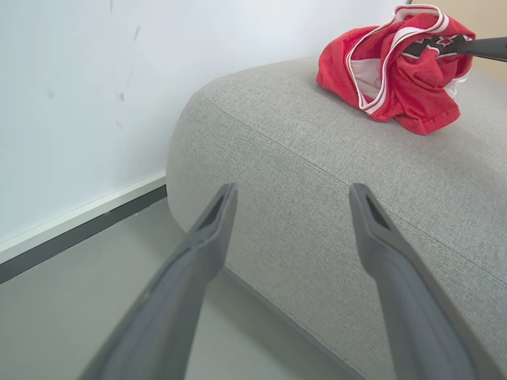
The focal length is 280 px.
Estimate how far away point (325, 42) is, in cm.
82.9
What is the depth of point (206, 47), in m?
0.498
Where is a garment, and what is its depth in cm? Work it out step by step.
Location: (392, 82)
Edges: (378, 120), (416, 5)
Size in the image = sqrt((416 - 378)^2 + (120 - 5)^2) = 121 px
Real size ≈ 14.7 cm
Depth = focal length * real size / size in the image = 280 * 14.7 / 121 = 34.0 cm
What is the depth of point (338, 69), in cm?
36.9
